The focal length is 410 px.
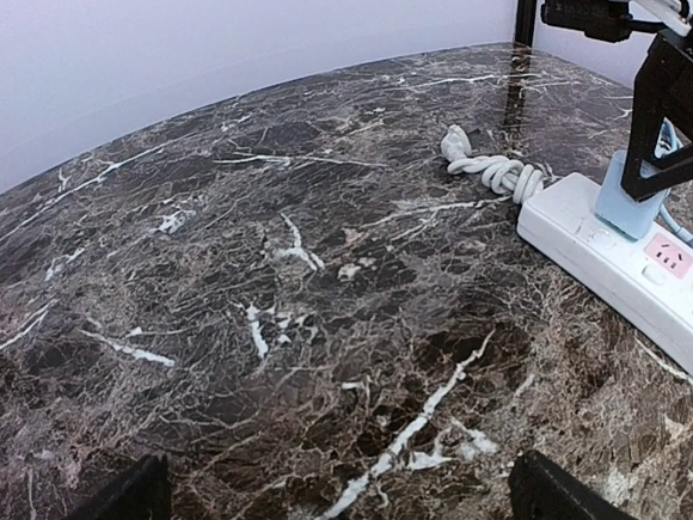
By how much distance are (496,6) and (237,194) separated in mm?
691

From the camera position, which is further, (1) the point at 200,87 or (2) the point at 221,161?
(1) the point at 200,87

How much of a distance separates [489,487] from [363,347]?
10.1cm

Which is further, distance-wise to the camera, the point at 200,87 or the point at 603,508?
the point at 200,87

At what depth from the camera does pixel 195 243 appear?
29.6cm

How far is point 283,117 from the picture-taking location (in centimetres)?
44.6

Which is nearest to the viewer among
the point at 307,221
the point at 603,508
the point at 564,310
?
the point at 603,508

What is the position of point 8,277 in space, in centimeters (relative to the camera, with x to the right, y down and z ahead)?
(-30.5, 1.5, 28.3)

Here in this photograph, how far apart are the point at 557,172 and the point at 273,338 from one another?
0.292 meters

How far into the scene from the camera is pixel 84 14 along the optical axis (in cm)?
37.0

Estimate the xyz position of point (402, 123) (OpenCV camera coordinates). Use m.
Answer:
(0.059, -0.145, 0.419)

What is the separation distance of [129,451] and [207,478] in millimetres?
48

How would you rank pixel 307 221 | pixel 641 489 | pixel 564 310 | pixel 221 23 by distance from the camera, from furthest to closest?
pixel 221 23
pixel 307 221
pixel 564 310
pixel 641 489

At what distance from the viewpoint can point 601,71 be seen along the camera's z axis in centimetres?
62.7

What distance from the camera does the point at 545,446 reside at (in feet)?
0.561

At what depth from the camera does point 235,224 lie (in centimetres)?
30.9

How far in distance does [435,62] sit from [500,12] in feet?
0.945

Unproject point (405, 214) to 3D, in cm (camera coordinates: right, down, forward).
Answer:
(4.4, -3.4, 30.5)

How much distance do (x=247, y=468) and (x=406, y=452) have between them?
76mm

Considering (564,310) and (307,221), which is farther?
(307,221)

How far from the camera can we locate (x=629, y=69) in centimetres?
57.0

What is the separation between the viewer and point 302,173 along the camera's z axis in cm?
35.5

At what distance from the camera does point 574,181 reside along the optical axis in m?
0.277
